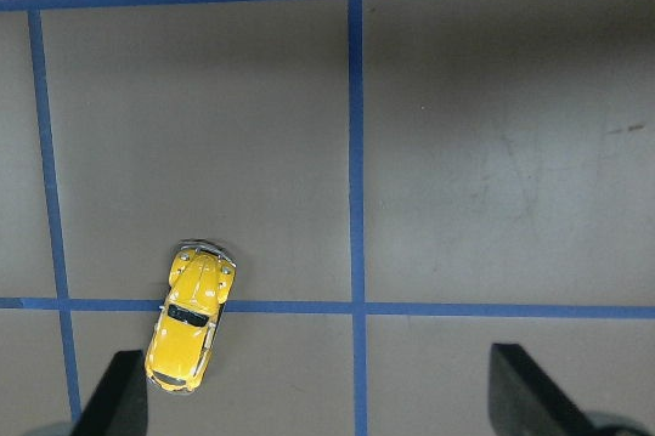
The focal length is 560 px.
the yellow beetle car length - 12.0 centimetres.
estimated width of the yellow beetle car - 4.4 centimetres.
the yellow beetle car depth (from camera) - 42.1 centimetres.
